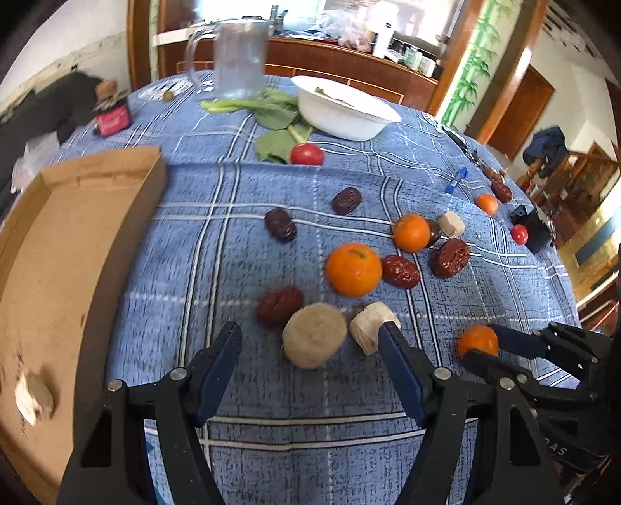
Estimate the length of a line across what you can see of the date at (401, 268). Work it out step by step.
True span ~ 2.0 cm
Endpoints: (394, 285), (406, 259)
Span in pixels = sqrt((406 - 394)**2 + (285 - 259)**2) = 29 px
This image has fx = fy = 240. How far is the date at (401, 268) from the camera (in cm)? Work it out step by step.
Depth = focal length * true span / span in pixels = 240 * 2.0 / 29 = 16.6 cm
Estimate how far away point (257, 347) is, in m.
0.128
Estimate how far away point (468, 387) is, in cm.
6.5
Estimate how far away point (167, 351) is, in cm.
11.4
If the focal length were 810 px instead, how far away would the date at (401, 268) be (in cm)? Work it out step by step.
Depth = focal length * true span / span in pixels = 810 * 2.0 / 29 = 55.9 cm
